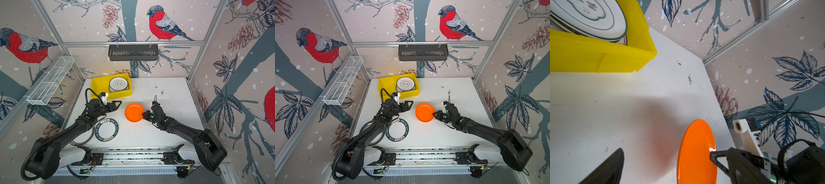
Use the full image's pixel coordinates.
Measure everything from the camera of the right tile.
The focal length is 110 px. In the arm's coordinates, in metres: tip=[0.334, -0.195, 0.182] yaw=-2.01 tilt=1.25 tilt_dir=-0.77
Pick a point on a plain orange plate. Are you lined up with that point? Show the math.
Plain orange plate: pixel (696, 155)
Where the gripper would land if lowered vertically: (607, 167)
Error right in the image ≈ 0.139 m
Error up in the image ≈ 0.020 m
Image right, in the arm's axes = (cos(yaw), sin(yaw)) = (cos(-2.01), sin(-2.01)) = (-0.425, -0.905)
Image up, in the arm's axes = (-sin(yaw), cos(yaw)) = (0.905, -0.425)
Move = error right · image right + error up · image up = 0.139 · (-0.425, -0.905) + 0.020 · (0.905, -0.425) = (-0.041, -0.134) m
Target = tip + move = (0.334, -0.195) + (-0.041, -0.134) = (0.293, -0.329) m
Distance to move = √((-0.041)² + (-0.134)²) = 0.140 m
Lined up (within 0.02 m)? 0.140 ≥ 0.02, so no
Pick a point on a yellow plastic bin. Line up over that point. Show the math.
Yellow plastic bin: pixel (573, 53)
Where the gripper would land if lowered vertically: (607, 167)
Error right in the image ≈ -0.115 m
Error up in the image ≈ 0.124 m
Image right, in the arm's axes = (cos(yaw), sin(yaw)) = (cos(-2.01), sin(-2.01)) = (-0.425, -0.905)
Image up, in the arm's axes = (-sin(yaw), cos(yaw)) = (0.905, -0.425)
Move = error right · image right + error up · image up = -0.115 · (-0.425, -0.905) + 0.124 · (0.905, -0.425) = (0.161, 0.051) m
Target = tip + move = (0.334, -0.195) + (0.161, 0.051) = (0.495, -0.144) m
Distance to move = √(0.161² + 0.051²) = 0.169 m
Lined up to begin with (within 0.02 m)? 0.169 ≥ 0.02, so no
